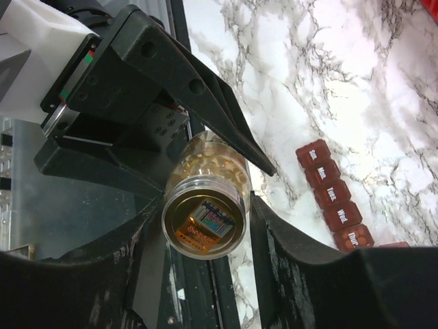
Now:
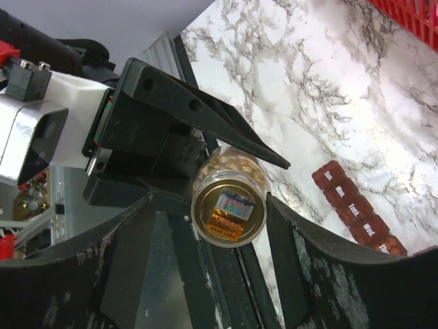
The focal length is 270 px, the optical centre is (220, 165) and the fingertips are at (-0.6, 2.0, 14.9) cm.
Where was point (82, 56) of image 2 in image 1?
out of view
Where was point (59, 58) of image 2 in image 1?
out of view
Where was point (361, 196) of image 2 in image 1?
[342, 181]
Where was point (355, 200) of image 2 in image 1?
[335, 184]
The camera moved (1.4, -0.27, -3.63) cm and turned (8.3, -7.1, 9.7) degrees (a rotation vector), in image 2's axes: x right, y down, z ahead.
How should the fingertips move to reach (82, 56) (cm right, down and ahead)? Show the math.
In image 1: out of view, so can't triangulate
Depth ≈ 26.3 cm
Right of the camera ≈ -13.7 cm
Down from the camera ≈ -10.8 cm
Offset = (right, down, depth) - fingertips = (-13.7, -10.8, 26.3) - (-0.6, 2.0, 14.9) = (-13.1, -12.8, 11.4) cm
Between the fingers? no
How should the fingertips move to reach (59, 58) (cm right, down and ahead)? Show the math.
In image 1: out of view, so can't triangulate
Depth ≈ 20.0 cm
Right of the camera ≈ -12.1 cm
Down from the camera ≈ -8.1 cm
Offset = (right, down, depth) - fingertips = (-12.1, -8.1, 20.0) - (-0.6, 2.0, 14.9) = (-11.5, -10.1, 5.1) cm
Between the fingers? no
